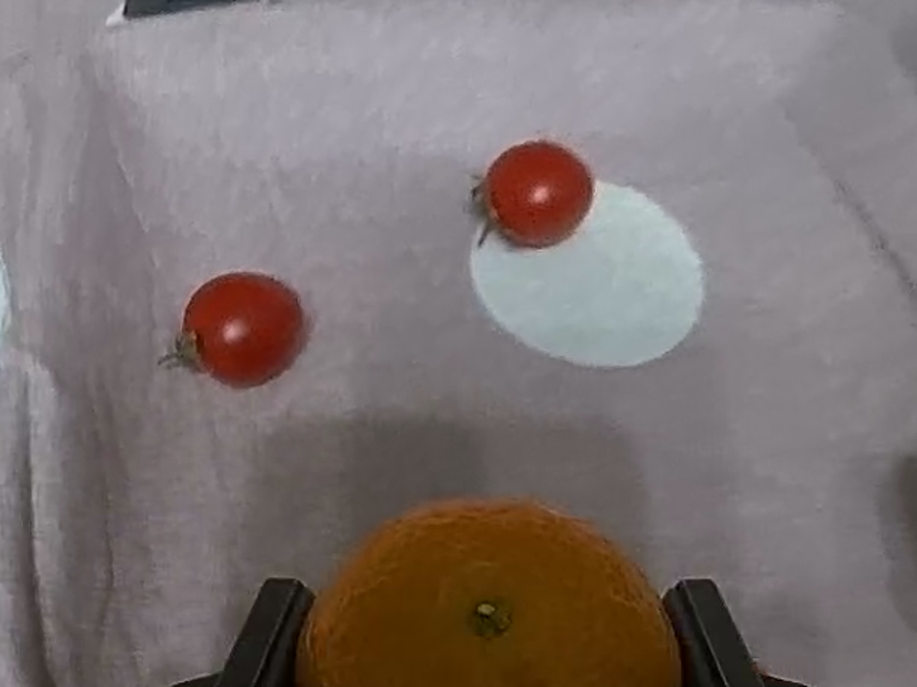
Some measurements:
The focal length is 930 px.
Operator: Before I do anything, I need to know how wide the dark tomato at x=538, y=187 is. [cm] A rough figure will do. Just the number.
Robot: 3
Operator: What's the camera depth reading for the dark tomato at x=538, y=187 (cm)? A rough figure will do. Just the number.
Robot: 25
